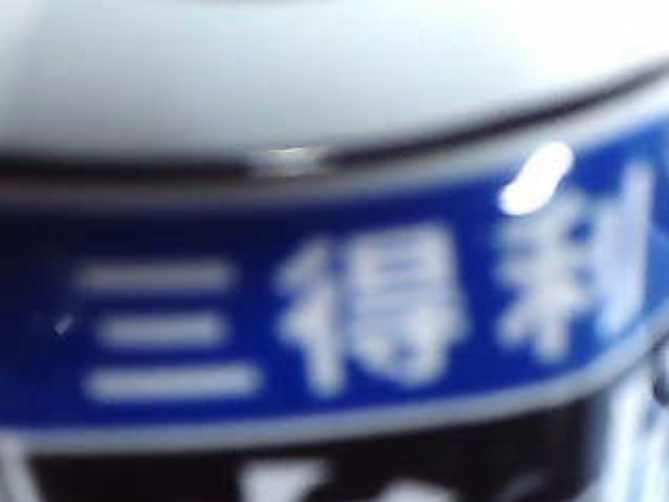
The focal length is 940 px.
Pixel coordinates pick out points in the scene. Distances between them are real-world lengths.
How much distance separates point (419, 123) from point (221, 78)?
0.01 meters

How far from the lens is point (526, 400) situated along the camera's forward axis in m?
0.14

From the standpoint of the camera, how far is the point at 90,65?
65 mm

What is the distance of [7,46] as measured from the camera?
101 millimetres

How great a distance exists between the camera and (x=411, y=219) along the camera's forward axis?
6.3 centimetres

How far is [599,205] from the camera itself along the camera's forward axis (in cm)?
20.7

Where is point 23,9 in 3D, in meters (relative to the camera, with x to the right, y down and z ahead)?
(-0.034, -0.027, 0.107)

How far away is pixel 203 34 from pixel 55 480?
33mm

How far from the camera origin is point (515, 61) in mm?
214

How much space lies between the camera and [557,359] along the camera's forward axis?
0.16 metres

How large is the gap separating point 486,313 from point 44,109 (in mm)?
34

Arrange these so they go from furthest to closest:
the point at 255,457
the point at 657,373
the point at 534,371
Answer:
the point at 657,373 > the point at 534,371 > the point at 255,457

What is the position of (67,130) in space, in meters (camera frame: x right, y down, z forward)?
(-0.017, -0.008, 0.061)

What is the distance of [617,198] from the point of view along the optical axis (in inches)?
8.46

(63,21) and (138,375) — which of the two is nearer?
(138,375)

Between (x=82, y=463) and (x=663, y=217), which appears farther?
(x=663, y=217)

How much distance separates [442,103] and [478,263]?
0.01 metres

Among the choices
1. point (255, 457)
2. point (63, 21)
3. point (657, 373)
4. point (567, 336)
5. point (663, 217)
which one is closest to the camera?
point (255, 457)

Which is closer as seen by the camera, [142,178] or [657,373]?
[142,178]

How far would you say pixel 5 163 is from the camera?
61mm

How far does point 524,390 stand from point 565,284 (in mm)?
43

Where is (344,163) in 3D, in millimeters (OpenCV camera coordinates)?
(1, -6, 61)
